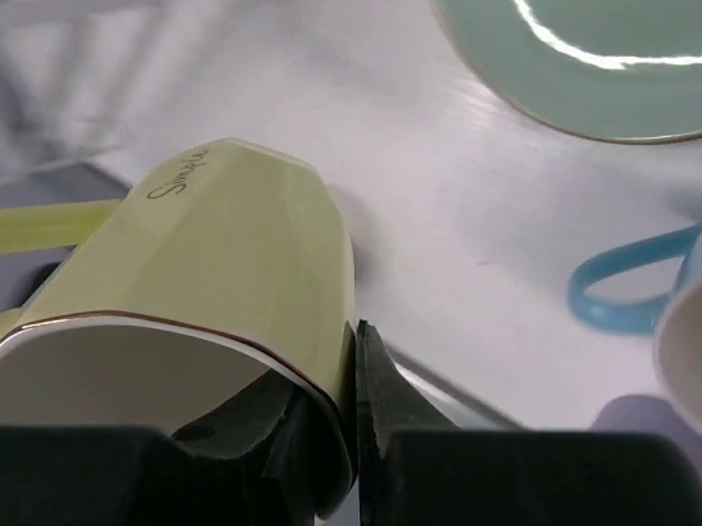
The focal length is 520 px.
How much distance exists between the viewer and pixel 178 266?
0.340ft

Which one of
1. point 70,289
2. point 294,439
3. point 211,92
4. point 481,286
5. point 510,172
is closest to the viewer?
point 294,439

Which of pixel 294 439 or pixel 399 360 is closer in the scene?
pixel 294 439

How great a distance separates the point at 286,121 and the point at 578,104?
8.11 inches

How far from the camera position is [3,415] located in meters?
0.113

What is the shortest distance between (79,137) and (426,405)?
55.0cm

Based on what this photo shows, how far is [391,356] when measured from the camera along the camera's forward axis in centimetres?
41.7

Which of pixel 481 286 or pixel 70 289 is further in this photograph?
pixel 481 286

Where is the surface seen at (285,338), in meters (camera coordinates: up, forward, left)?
(-0.015, 0.101, 0.013)

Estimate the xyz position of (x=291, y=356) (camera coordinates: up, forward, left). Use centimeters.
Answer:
(-1.8, 9.8, 1.1)

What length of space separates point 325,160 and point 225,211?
248mm

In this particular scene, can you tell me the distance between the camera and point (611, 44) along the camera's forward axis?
22.2cm

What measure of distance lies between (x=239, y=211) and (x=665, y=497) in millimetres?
110

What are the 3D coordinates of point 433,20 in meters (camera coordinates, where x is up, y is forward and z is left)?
(0.129, 0.276, -0.044)

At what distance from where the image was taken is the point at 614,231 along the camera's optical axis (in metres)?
0.268

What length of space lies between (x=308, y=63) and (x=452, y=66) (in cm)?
10.3

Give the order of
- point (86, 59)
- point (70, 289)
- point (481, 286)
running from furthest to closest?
point (86, 59) → point (481, 286) → point (70, 289)

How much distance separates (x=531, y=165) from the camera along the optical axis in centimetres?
28.0

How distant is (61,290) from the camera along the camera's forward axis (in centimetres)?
9.8

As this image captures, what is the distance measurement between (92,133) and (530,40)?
44.4 centimetres

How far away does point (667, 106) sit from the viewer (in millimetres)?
215

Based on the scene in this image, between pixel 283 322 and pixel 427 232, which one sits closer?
pixel 283 322

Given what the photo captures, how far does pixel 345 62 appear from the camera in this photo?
0.321m
